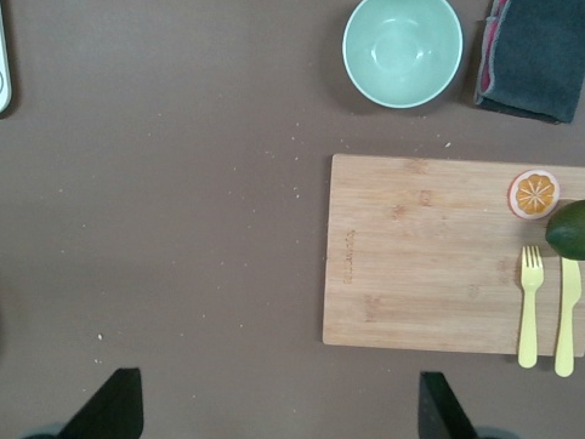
Judging from the image, how far is the point at (447, 309) from the point at (312, 90), in cm? A rough figure will do. Write numbers in words. -> Thirty-one centimetres.
Judging from the image, how far is the point at (250, 39) from the point at (299, 336), in cm? A rough figure will do. Write numbers in words. -> Thirty-six centimetres.
Judging from the image, how far is the point at (196, 154) from the point at (301, 203), in cm? A rough figure will do. Write numbers in words. -> Fourteen centimetres.
Camera distance of the point at (196, 154), in cm? A rough figure will do. Write numbers in words. -> Fifty-six centimetres.
what is distance of the point at (295, 87) to the camera
[cm] A rough figure will do. Write numbers in words. -> Fifty-three centimetres.
Which is further into the scene, the point at (250, 39) or the point at (299, 336)? -> The point at (299, 336).
